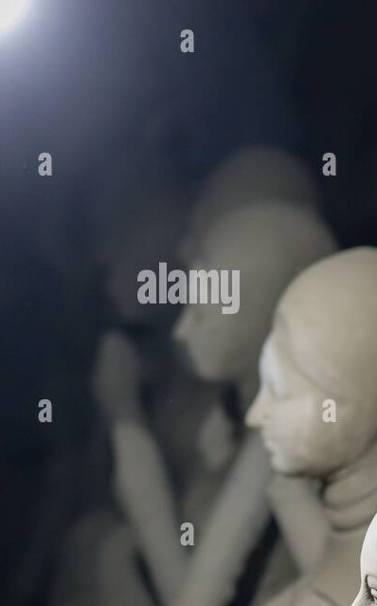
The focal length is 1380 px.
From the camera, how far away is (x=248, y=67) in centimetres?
256

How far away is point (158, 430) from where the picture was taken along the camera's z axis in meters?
2.51

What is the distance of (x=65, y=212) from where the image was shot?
8.34 ft

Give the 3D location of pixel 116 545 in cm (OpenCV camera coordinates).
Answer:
(-13, 44, 251)

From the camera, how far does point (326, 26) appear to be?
255 centimetres

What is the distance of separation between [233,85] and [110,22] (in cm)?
26

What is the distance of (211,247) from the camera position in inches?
99.2

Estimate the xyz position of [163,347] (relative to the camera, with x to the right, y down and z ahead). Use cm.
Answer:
(-5, 8, 252)

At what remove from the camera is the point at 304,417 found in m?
2.45

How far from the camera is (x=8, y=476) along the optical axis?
2.53 m

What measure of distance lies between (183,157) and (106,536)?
0.71m

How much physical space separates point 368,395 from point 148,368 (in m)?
0.41

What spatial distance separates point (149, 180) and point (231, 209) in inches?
6.3

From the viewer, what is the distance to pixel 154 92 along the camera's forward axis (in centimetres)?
256

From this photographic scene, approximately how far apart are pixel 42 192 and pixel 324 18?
61cm

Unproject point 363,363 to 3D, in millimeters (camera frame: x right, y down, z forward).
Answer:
(306, 106, 2410)

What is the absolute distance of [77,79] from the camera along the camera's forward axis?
255cm

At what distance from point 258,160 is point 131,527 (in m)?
0.71
